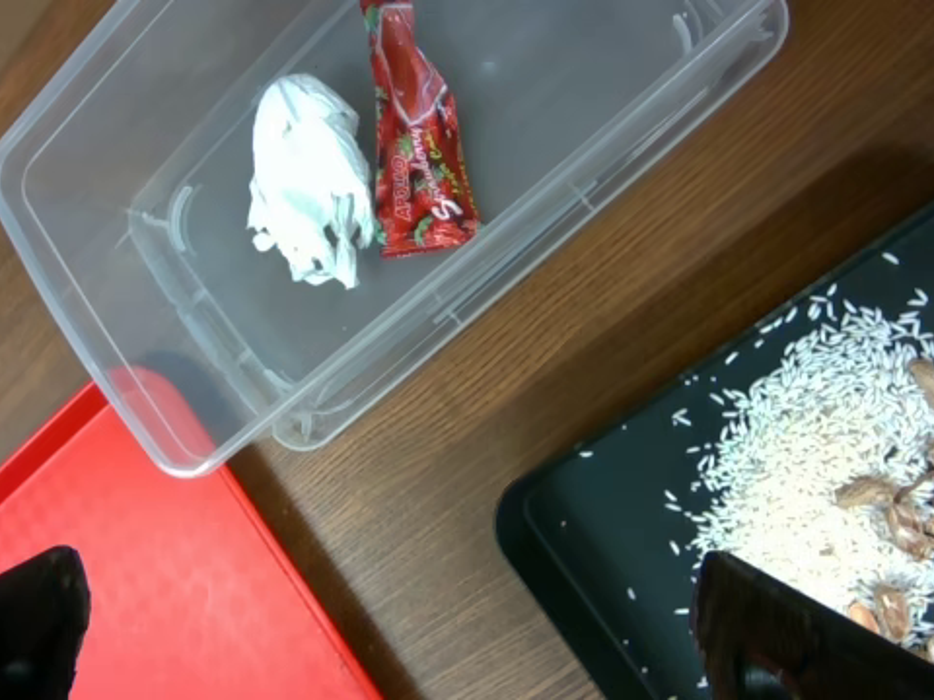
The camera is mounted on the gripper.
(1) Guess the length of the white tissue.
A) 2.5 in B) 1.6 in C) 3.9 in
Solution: C
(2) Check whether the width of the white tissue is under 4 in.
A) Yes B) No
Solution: A
